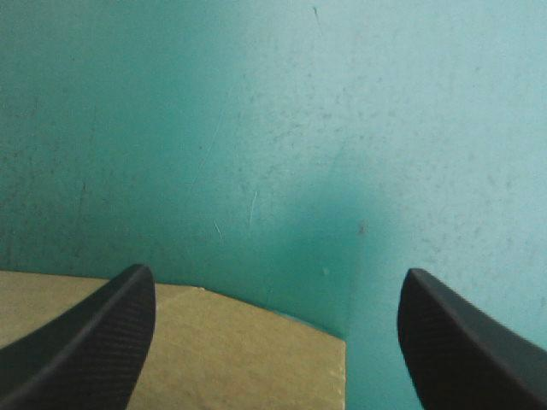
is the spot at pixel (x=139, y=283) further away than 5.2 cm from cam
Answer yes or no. yes
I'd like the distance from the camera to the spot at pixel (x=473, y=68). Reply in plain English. Looks like 25.7 cm.
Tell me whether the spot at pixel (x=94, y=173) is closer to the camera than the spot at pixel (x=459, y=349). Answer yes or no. no
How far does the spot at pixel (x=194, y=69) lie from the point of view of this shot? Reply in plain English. 28.6 cm from the camera.
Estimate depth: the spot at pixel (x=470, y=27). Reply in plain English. The depth is 25.7 cm.
